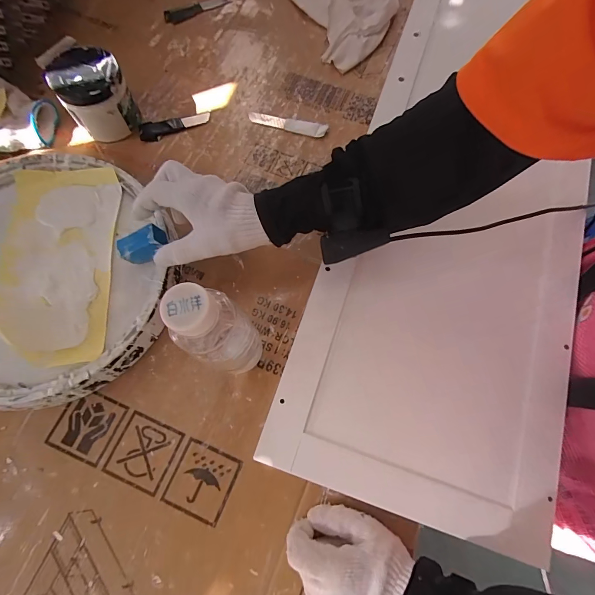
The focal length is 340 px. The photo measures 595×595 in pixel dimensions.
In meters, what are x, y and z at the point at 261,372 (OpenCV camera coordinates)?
(-0.041, 0.084, 0.377)

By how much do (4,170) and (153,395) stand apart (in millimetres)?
339

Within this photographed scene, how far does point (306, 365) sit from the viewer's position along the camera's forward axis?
14.70 inches

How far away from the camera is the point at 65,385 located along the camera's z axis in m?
0.336

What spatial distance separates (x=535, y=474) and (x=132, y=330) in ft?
1.442

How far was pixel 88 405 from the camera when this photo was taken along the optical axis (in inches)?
14.26

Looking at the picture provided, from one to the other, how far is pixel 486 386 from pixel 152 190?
41.3cm

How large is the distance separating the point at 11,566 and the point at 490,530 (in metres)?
0.455

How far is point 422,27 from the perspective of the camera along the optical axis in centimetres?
51.8

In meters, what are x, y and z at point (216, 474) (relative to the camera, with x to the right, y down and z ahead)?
(-0.083, 0.181, 0.345)

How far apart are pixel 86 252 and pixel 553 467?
558mm

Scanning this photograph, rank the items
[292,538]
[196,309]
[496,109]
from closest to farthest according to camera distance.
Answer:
[196,309] < [496,109] < [292,538]

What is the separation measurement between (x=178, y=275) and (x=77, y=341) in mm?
125

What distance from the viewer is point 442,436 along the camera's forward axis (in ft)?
1.177

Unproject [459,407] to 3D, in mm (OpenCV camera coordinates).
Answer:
(177, 120, 369)

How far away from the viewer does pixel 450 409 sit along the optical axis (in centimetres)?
36.8

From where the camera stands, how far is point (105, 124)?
0.451m

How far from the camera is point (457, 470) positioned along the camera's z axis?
1.130ft

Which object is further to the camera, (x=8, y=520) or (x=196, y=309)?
(x=8, y=520)

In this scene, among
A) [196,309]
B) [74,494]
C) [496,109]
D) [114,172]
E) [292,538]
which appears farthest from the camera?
[114,172]

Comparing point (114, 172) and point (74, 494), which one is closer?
point (74, 494)

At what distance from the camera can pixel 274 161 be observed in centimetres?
46.9

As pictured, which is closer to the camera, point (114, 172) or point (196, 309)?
point (196, 309)
